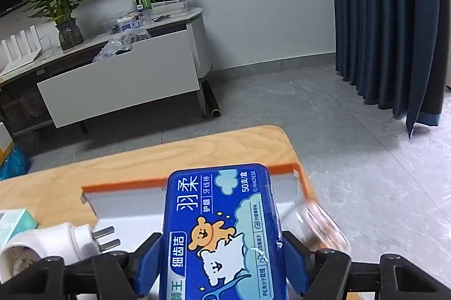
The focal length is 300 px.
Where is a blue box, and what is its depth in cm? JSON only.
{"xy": [223, 261], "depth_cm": 12.0}
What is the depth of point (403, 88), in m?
0.95
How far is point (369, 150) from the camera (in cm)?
94.2
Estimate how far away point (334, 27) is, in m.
1.41
